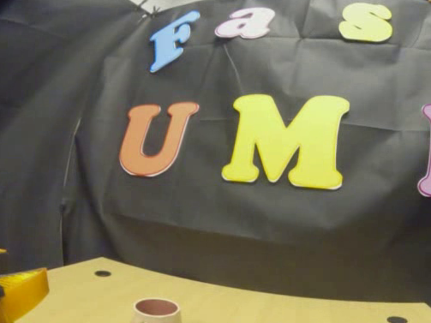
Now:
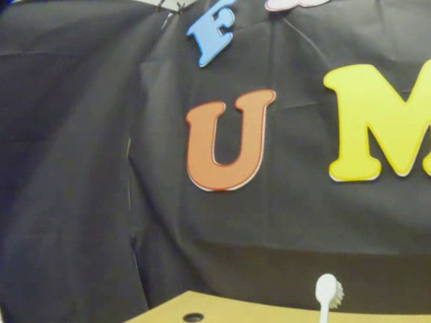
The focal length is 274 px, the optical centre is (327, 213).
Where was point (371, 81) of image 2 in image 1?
[266, 109]
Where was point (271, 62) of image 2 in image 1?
[203, 80]
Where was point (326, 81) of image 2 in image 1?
[235, 104]
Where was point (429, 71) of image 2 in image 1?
[310, 106]
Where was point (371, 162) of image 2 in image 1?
[252, 169]
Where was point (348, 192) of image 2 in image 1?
[233, 189]
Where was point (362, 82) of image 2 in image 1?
[259, 108]
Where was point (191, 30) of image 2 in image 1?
[154, 37]
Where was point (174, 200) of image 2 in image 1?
[103, 178]
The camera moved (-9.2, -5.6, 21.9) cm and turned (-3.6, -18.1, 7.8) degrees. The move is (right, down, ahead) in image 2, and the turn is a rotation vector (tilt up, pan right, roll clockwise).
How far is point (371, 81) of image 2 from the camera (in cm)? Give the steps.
Match in image 1: (266, 109)
Lens distortion: too large to triangulate
Estimated depth ≈ 56.4 cm
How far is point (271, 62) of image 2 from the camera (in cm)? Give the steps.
Match in image 1: (203, 80)
Lens distortion: too large to triangulate
Estimated depth ≈ 65.5 cm
